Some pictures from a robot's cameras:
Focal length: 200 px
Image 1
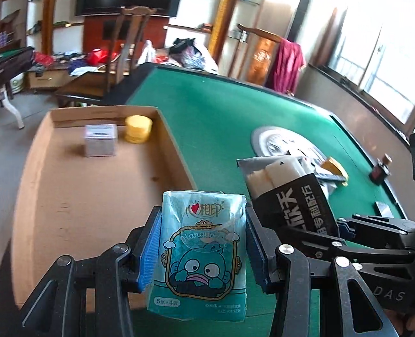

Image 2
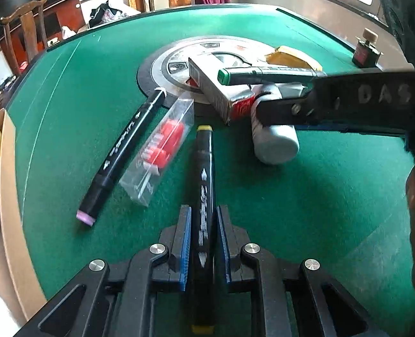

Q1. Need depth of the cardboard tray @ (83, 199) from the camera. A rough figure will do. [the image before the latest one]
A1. 20 cm.

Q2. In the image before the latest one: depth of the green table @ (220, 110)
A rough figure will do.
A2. 50 cm.

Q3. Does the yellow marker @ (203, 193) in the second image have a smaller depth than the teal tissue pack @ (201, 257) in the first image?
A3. No.

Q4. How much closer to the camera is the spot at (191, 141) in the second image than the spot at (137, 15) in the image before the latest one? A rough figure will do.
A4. 61 cm.

